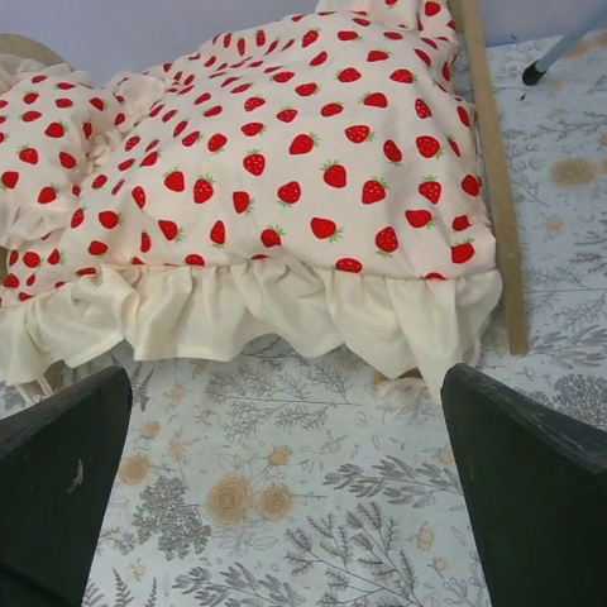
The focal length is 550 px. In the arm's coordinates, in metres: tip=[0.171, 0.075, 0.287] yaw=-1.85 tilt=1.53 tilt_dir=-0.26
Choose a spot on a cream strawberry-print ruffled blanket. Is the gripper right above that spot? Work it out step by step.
Cream strawberry-print ruffled blanket: at (281, 215)
Where the gripper would land: (448, 580)
Offset right in the picture ≈ -0.051 m
Offset up in the picture ≈ 0.196 m
Picture right, in the arm's axes = (cos(yaw), sin(yaw)) = (cos(-1.85), sin(-1.85)) = (-0.276, -0.961)
Picture up, in the arm's axes = (-sin(yaw), cos(yaw)) = (0.961, -0.276)
Move = offset right × picture right + offset up × picture up = -0.051 × (-0.276, -0.961) + 0.196 × (0.961, -0.276) = (0.202, -0.005) m
New position = tip + move = (0.171, 0.075) + (0.202, -0.005) = (0.373, 0.070) m
Length of the move = √(0.202² + (-0.005)²) = 0.202 m
Lined up (within 0.02 m)? 0.202 ≥ 0.02, so no
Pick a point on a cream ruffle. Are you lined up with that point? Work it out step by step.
Cream ruffle: at (187, 312)
Where the gripper would land: (448, 580)
Offset right in the picture ≈ -0.150 m
Offset up in the picture ≈ 0.178 m
Picture right, in the arm's axes = (cos(yaw), sin(yaw)) = (cos(-1.85), sin(-1.85)) = (-0.276, -0.961)
Picture up, in the arm's axes = (-sin(yaw), cos(yaw)) = (0.961, -0.276)
Move = offset right × picture right + offset up × picture up = -0.150 × (-0.276, -0.961) + 0.178 × (0.961, -0.276) = (0.212, 0.095) m
New position = tip + move = (0.171, 0.075) + (0.212, 0.095) = (0.383, 0.170) m
Length of the move = √(0.212² + 0.095²) = 0.232 m
Lined up (within 0.02 m)? 0.232 ≥ 0.02, so no
